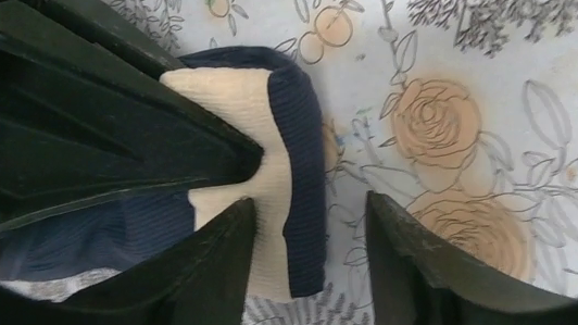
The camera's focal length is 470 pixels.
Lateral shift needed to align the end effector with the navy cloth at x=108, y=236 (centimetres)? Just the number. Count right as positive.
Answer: -7.6
